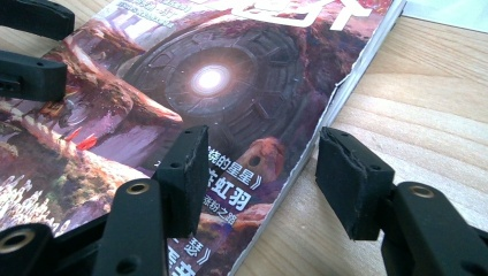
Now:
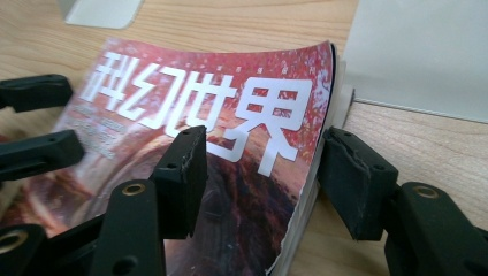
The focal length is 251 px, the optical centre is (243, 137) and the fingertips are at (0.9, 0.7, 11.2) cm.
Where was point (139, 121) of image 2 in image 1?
[205, 4]
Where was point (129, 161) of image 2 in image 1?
[189, 30]
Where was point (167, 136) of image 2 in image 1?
[234, 15]
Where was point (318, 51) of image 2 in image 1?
out of view
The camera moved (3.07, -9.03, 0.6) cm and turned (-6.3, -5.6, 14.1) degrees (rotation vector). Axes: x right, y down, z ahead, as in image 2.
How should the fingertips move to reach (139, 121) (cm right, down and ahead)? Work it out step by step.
In image 1: (205, 4)
Lens distortion: small
Corrected for the turn = (205, 4) rotated by (6.3, 5.6, -14.1) degrees = (192, -19)
Disparity in y = -19 - 121 = -140 px
Pixels from centre = -19 - 137 = -156 px
Depth = (focal length × move down - pixels from centre × move ahead) / disparity = (251 × (-9.03) - (-156) × 0.6) / (-140) = (-2266.53 - (-93.6)) / (-140) = -2172.93 / (-140) = 15.5 cm
Right of the camera = (x - centre x) × depth / focal length = (139 - 243) × 15.5 / 251 = -6.4 cm
Down from the camera = (y - centre y) × depth / focal length = (121 - 137) × 15.5 / 251 = -1.0 cm
From the fingertips = (right, down, depth) - fingertips = (-6.4, -1.0, 15.5) - (0.9, 0.7, 11.2) = (-7.3, -1.7, 4.3) cm
Between the fingers? no
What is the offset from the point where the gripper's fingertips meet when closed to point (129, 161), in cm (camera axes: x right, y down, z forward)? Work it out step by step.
In image 1: (189, 30)
Lens distortion: small
Corrected for the turn = (189, 30) rotated by (6.3, 5.6, -14.1) degrees = (183, 13)
Disparity in y = 13 - 161 = -148 px
Pixels from centre = 13 - 137 = -124 px
Depth = (focal length × move down - pixels from centre × move ahead) / disparity = (251 × (-9.03) - (-124) × 0.6) / (-148) = (-2266.53 - (-74.4)) / (-148) = -2192.13 / (-148) = 14.8 cm
Right of the camera = (x - centre x) × depth / focal length = (129 - 243) × 14.8 / 251 = -6.7 cm
Down from the camera = (y - centre y) × depth / focal length = (161 - 137) × 14.8 / 251 = 1.4 cm
From the fingertips = (right, down, depth) - fingertips = (-6.7, 1.4, 14.8) - (0.9, 0.7, 11.2) = (-7.6, 0.7, 3.6) cm
Between the fingers? no
